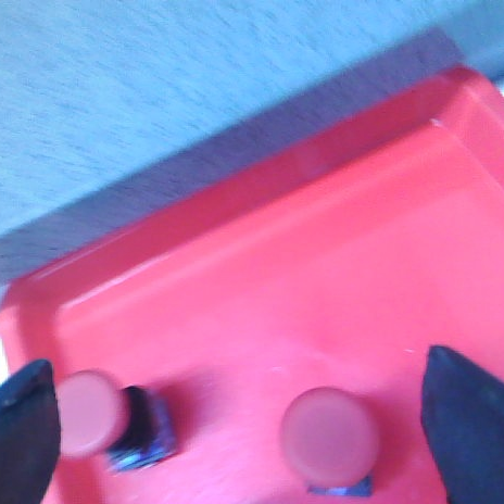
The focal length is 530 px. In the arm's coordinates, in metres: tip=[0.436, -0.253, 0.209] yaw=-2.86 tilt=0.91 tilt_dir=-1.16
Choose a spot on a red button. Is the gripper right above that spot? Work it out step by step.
Red button: at (330, 439)
Going straight down, the gripper lands at: (297, 472)
Offset right in the image ≈ 0.013 m
Offset up in the image ≈ 0.011 m
Image right, in the arm's axes = (cos(yaw), sin(yaw)) = (cos(-2.86), sin(-2.86)) = (-0.961, -0.278)
Image up, in the arm's axes = (-sin(yaw), cos(yaw)) = (0.278, -0.961)
Move = offset right * image right + offset up * image up = 0.013 * (-0.961, -0.278) + 0.011 * (0.278, -0.961) = (-0.009, -0.014) m
Target = tip + move = (0.436, -0.253) + (-0.009, -0.014) = (0.427, -0.267) m
Length of the move = sqrt((-0.009)^2 + (-0.014)^2) = 0.017 m
Lined up (within 0.02 m)? 0.017 < 0.02, so yes
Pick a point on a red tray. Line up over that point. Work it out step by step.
Red tray: at (419, 225)
Going straight down, the gripper lands at: (297, 472)
Offset right in the image ≈ 0.078 m
Offset up in the image ≈ 0.142 m
Image right, in the arm's axes = (cos(yaw), sin(yaw)) = (cos(-2.86), sin(-2.86)) = (-0.961, -0.278)
Image up, in the arm's axes = (-sin(yaw), cos(yaw)) = (0.278, -0.961)
Move = offset right * image right + offset up * image up = 0.078 * (-0.961, -0.278) + 0.142 * (0.278, -0.961) = (-0.035, -0.158) m
Target = tip + move = (0.436, -0.253) + (-0.035, -0.158) = (0.401, -0.411) m
Length of the move = sqrt((-0.035)^2 + (-0.158)^2) = 0.162 m
Already lined up (within 0.02 m)? 0.162 >= 0.02, so no
